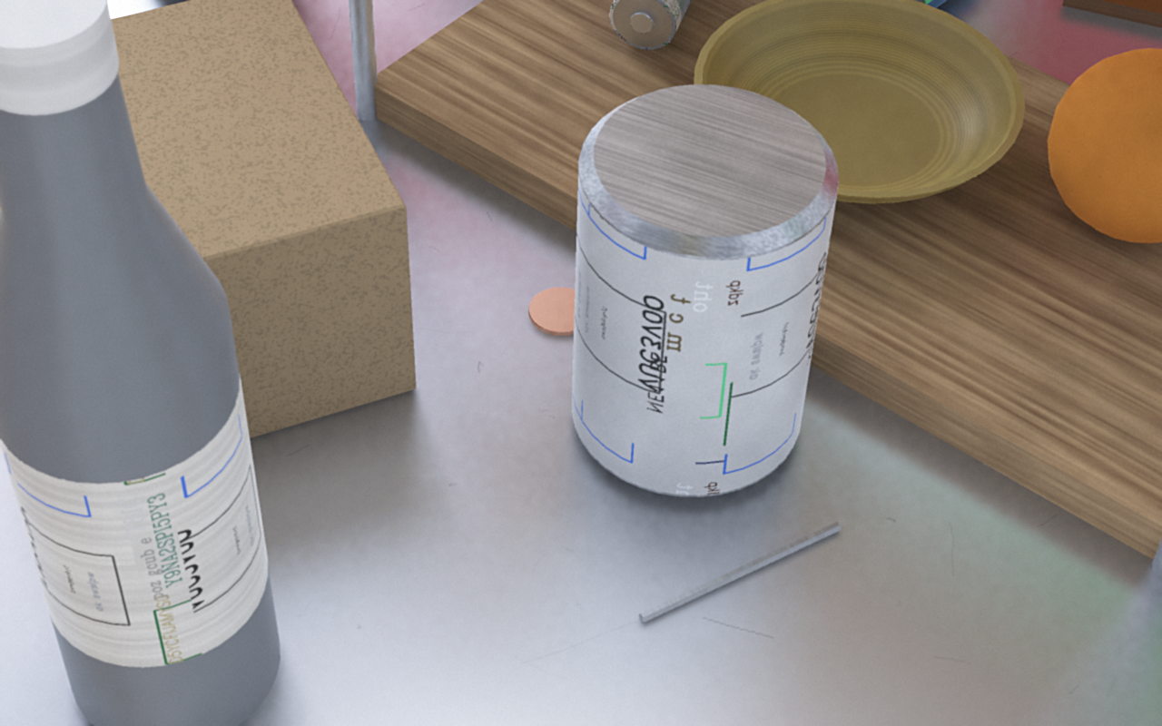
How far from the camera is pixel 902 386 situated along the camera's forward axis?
629 mm

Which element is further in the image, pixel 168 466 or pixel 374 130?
pixel 374 130

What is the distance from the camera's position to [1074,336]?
64.3 cm

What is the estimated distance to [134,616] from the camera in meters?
0.500

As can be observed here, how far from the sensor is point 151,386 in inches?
17.58

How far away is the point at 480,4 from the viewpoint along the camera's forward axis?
761 mm

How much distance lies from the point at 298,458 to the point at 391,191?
0.308 ft

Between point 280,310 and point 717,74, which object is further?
point 717,74

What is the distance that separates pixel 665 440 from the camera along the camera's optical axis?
58.9 cm

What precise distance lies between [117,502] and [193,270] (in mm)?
60

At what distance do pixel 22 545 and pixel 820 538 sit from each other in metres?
0.242

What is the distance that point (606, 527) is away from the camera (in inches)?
23.75

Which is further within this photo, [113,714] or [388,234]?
[388,234]

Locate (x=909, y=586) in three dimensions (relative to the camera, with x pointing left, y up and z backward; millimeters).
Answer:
(-99, -67, -590)

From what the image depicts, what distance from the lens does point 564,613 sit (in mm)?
580

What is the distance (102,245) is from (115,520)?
0.077 m

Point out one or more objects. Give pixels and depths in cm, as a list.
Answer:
- bottle (121, 399): 44.5 cm

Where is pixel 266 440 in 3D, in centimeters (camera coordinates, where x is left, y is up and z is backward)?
(10.0, -2.5, -62.4)
